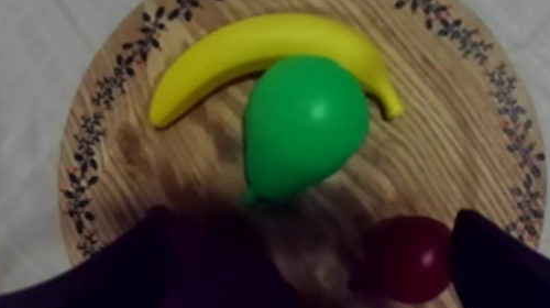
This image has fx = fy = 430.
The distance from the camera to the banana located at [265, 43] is 9.9 in.
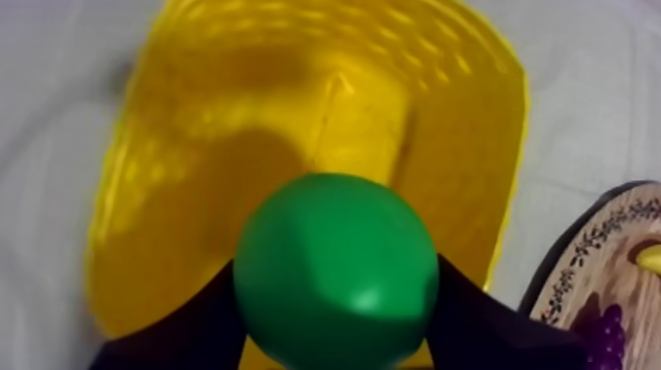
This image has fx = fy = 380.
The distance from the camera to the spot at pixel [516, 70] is 6.9 in.
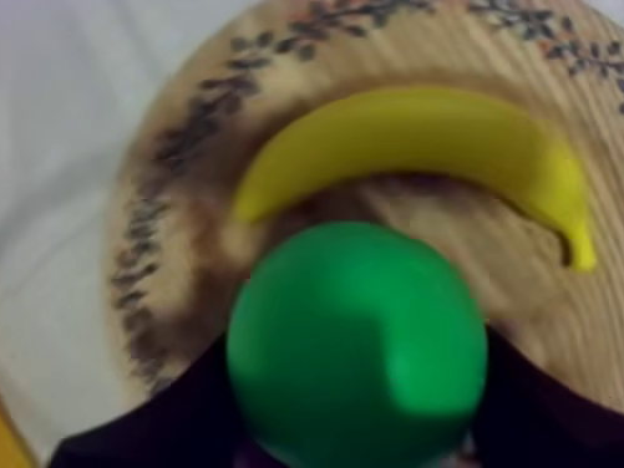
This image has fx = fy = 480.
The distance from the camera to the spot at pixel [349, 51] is 8.1 in.
